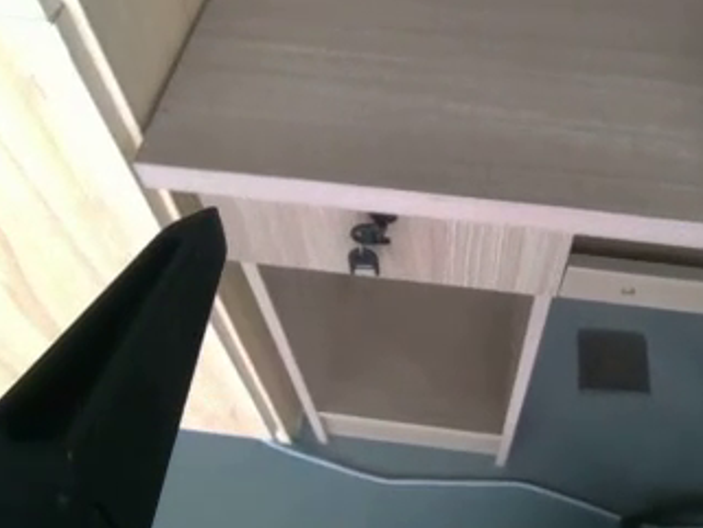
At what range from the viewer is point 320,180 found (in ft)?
1.643

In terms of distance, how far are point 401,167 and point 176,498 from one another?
2.648ft

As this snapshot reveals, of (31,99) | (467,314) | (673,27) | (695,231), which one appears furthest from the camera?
(467,314)

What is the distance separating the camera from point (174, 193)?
23.45 inches

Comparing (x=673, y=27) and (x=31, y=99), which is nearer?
(x=31, y=99)

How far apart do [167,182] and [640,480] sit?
86.4 centimetres

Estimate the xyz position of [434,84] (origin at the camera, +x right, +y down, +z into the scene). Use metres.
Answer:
(0.063, -0.135, 0.544)

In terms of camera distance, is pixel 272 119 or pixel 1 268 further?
pixel 1 268

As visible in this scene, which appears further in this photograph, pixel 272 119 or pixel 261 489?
pixel 261 489

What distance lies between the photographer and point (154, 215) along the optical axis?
59.7cm

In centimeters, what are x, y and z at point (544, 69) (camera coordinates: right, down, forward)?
(14.9, -15.1, 54.8)

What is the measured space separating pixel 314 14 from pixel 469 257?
9.28 inches

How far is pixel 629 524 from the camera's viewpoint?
3.375ft

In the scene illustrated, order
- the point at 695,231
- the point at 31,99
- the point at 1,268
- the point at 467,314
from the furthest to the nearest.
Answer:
the point at 467,314, the point at 1,268, the point at 31,99, the point at 695,231

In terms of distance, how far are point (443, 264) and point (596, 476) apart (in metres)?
0.649

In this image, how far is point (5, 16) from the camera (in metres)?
0.443

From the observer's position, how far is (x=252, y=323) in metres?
0.839

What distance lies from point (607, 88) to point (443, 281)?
20.4cm

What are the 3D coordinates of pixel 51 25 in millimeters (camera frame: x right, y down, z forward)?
(-175, -140, 443)

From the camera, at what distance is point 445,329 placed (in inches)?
42.59

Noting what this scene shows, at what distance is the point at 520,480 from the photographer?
42.53 inches

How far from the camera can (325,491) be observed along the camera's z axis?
110.3 centimetres

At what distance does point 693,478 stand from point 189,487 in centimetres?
76.2
